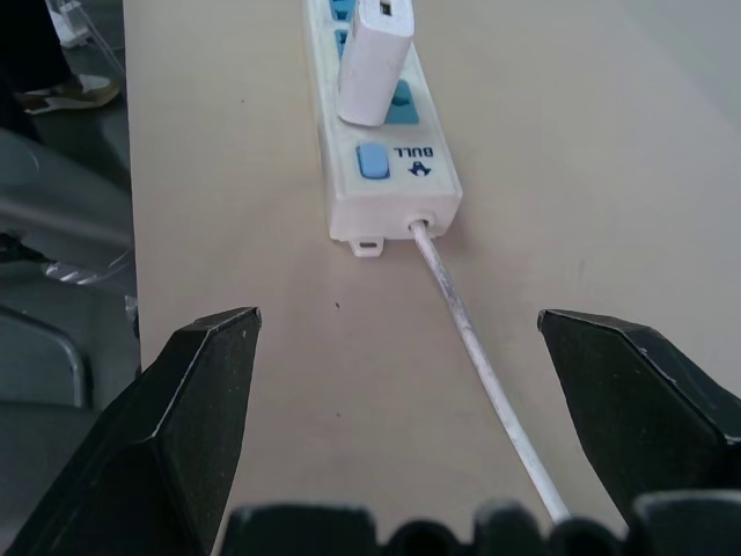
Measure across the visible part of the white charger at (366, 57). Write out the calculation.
Physical size ≈ 2.3 cm
Edge pixels: (344, 52), (402, 67)
Apparent size = √((402 − 344)² + (67 − 52)²) = 60 px
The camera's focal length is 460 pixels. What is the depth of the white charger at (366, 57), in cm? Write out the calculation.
Distance = focal length × physical size / apparent size = 460 × 2.3 / 60 = 17.6 cm
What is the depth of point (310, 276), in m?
0.199
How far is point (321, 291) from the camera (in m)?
0.196
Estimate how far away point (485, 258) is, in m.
0.210
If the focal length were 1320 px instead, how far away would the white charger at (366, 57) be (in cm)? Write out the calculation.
Distance = focal length × physical size / apparent size = 1320 × 2.3 / 60 = 50.6 cm
